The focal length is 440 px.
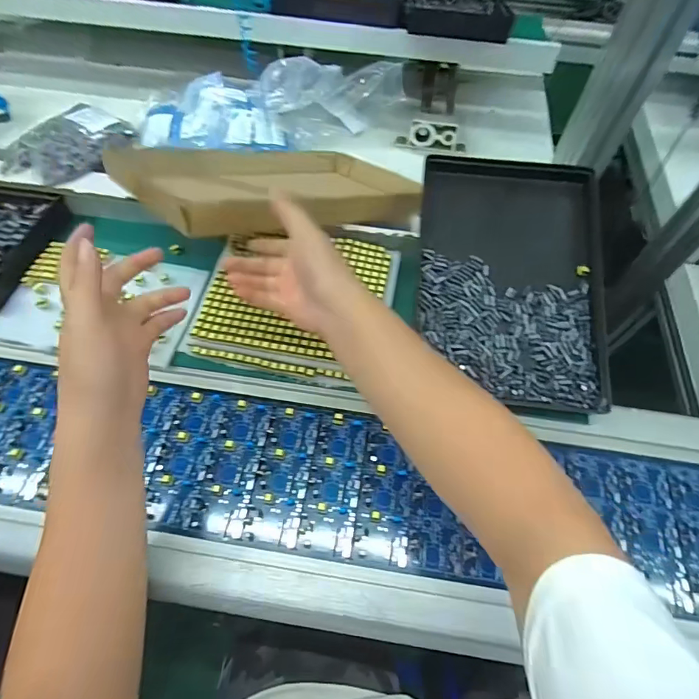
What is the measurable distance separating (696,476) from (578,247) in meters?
0.277

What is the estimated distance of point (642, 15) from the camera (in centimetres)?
48.4

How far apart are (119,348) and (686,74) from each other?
114.7cm

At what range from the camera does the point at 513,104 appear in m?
0.909

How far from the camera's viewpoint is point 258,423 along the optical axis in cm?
45.0

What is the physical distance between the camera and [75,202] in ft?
1.781

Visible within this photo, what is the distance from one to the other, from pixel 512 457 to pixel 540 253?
1.205 feet

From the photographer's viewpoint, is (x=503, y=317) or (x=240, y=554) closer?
(x=240, y=554)

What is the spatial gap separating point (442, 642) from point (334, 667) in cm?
19.0

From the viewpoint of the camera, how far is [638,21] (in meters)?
0.492

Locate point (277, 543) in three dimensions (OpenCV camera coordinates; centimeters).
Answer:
(-6.4, 17.3, 39.7)

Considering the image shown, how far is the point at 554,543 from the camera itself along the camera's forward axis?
256 millimetres

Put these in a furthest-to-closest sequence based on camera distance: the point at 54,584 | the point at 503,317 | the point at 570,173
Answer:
the point at 570,173
the point at 503,317
the point at 54,584

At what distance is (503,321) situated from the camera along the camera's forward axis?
47.4 cm

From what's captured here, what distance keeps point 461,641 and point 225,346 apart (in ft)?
1.084

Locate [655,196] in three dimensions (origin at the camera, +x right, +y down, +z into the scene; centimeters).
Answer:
(58.8, -29.4, 85.6)

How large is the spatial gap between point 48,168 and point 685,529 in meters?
0.989

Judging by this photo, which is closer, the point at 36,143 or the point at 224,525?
the point at 224,525

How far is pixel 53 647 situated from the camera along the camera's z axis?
284mm

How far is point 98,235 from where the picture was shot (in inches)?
22.52

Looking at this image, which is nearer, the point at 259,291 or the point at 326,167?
the point at 259,291

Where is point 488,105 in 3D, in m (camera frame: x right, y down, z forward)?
(0.281, -0.494, 0.900)

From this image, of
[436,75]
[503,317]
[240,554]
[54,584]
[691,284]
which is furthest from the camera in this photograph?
[436,75]
